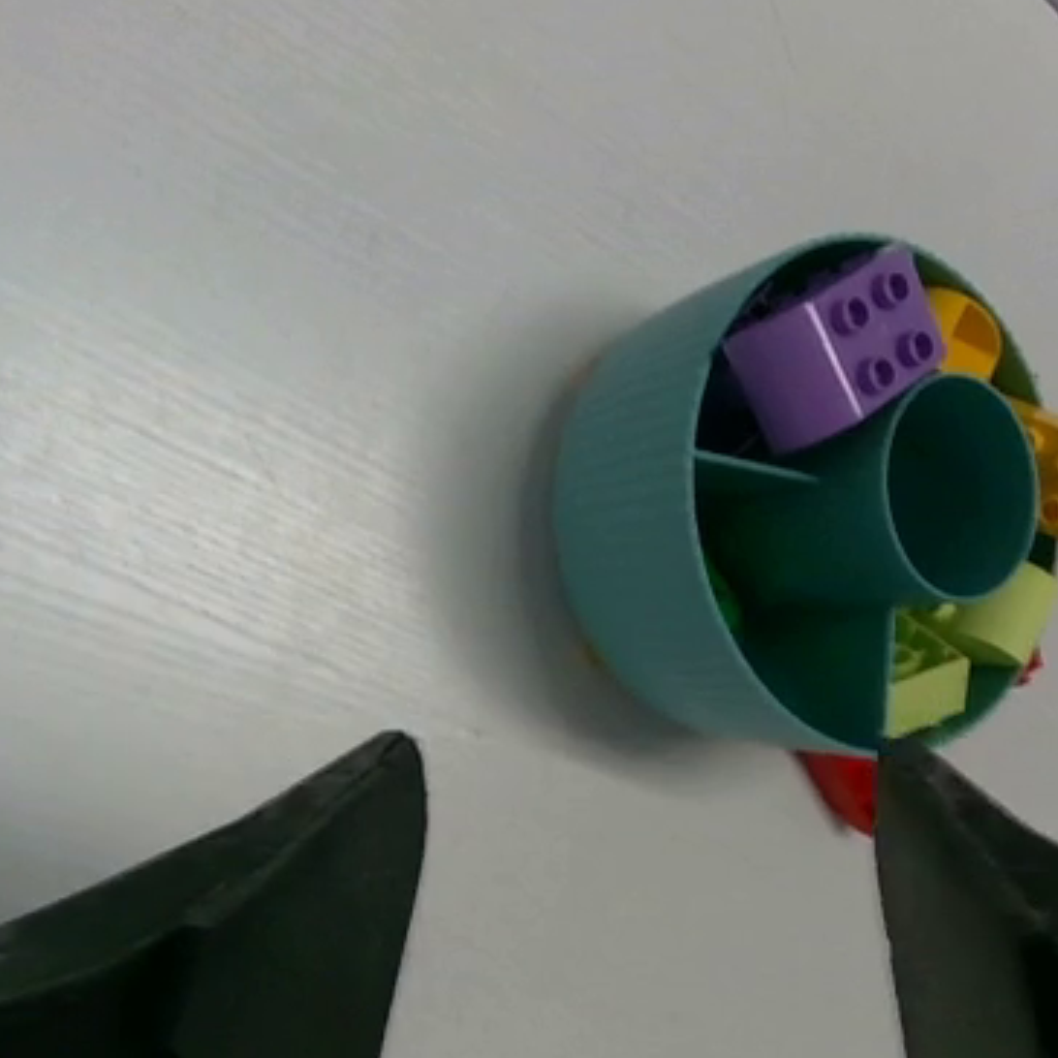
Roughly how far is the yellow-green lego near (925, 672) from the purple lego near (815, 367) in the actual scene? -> About 104 mm
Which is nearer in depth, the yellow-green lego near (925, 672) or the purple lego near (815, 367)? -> The purple lego
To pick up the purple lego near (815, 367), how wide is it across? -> About 33 mm
